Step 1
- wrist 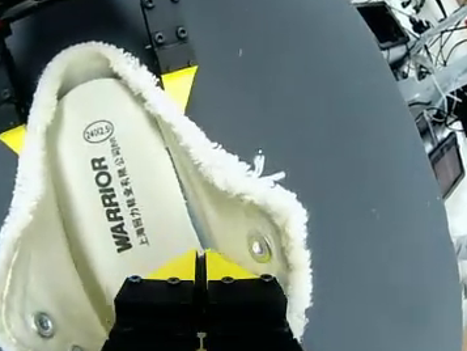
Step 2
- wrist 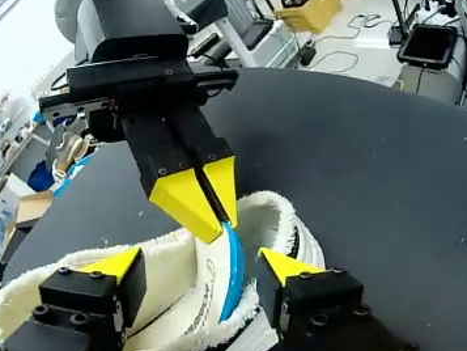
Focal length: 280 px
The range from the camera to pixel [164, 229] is 0.263 m.
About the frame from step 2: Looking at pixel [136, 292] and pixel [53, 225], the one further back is pixel [53, 225].
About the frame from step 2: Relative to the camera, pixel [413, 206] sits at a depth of 0.146 m.
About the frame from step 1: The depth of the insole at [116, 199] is 0.131 m.
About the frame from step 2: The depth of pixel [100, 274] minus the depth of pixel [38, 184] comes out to -3.246 m.
